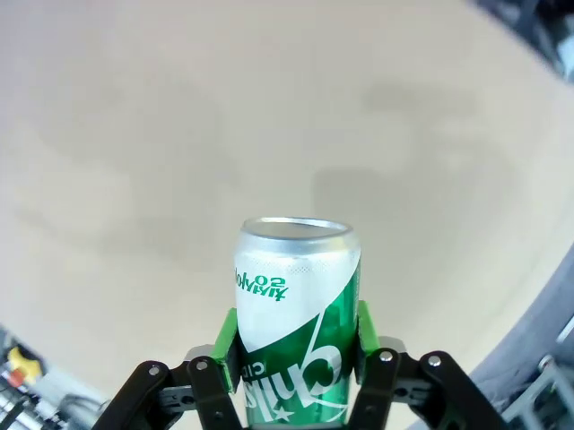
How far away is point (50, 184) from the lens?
25.7cm

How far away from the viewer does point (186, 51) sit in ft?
0.677

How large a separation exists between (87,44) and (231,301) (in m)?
0.252

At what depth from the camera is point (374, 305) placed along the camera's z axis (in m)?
0.265

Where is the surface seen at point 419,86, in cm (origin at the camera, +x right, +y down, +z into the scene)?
(9.0, -9.3, 20.0)

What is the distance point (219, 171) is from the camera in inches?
9.33

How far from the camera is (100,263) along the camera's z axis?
283 millimetres

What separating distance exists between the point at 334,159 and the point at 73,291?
0.979 ft

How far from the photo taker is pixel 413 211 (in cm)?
23.2

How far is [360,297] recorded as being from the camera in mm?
264

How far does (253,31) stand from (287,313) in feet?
0.605

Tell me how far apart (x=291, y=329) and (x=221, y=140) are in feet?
0.523

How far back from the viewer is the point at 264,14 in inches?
7.59

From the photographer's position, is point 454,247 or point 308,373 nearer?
point 308,373

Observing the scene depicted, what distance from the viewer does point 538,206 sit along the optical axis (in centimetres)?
21.8

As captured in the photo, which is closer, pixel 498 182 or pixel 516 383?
pixel 498 182

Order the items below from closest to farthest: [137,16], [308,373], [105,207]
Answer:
[308,373] < [137,16] < [105,207]

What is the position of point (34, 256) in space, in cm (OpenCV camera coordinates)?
(-28.1, 3.7, 29.3)

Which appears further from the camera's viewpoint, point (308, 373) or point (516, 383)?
point (516, 383)

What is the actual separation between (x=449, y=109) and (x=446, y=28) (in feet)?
0.193

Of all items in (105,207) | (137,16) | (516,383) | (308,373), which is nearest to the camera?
(308,373)

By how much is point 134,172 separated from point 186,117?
6.4cm

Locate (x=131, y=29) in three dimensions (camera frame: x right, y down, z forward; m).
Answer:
(-0.118, -0.147, 0.202)
